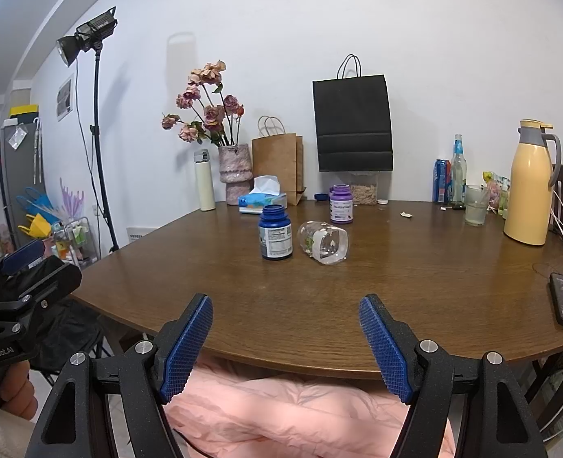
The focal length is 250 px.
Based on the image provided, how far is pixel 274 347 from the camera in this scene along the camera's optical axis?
0.261 m

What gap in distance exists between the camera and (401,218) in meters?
0.664

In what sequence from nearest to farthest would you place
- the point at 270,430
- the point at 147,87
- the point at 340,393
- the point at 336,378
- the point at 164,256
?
1. the point at 270,430
2. the point at 340,393
3. the point at 336,378
4. the point at 164,256
5. the point at 147,87

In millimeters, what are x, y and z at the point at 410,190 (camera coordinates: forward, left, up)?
(856, -489, 145)

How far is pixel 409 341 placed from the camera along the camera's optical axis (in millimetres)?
75

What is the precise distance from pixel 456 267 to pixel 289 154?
26.68 inches

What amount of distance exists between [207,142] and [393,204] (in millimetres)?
804

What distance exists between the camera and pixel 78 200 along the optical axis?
1496 mm

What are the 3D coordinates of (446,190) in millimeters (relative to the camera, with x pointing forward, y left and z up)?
(768, -607, 142)

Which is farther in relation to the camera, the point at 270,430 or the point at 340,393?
the point at 340,393

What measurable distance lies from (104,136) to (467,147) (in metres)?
1.930

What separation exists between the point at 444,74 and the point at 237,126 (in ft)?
2.839

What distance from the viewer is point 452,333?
231 millimetres

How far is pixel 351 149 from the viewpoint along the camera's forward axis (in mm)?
763

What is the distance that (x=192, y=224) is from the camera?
0.765 meters

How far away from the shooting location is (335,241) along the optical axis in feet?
1.440

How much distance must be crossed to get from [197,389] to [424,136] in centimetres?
98.1

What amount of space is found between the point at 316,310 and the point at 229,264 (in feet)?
0.720

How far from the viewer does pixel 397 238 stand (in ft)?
1.739

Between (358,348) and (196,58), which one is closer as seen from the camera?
(358,348)

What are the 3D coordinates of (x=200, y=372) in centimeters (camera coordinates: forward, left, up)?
(34.0, 13.1, -23.0)

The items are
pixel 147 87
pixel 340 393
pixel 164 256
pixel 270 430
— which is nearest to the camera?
pixel 270 430

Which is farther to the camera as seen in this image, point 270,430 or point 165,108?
point 165,108
